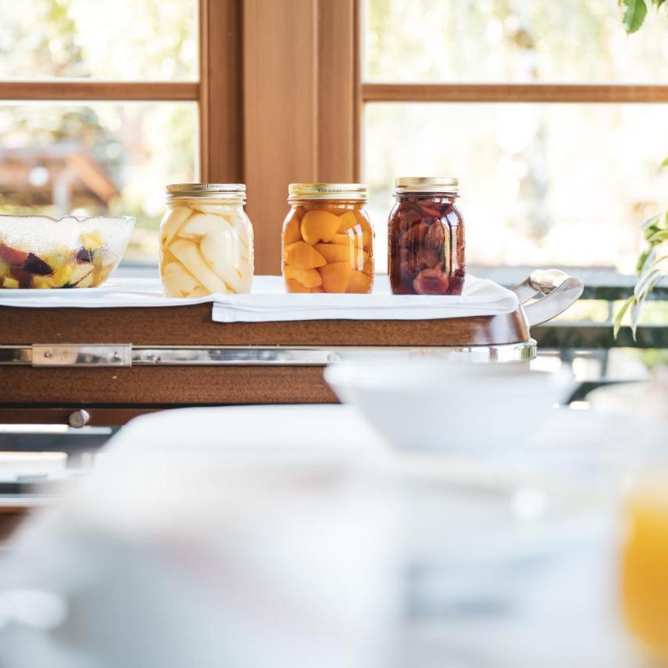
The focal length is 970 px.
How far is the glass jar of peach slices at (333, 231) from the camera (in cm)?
118.8
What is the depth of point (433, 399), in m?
0.51
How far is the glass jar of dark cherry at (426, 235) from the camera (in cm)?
118.7
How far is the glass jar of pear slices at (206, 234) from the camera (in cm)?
116.1
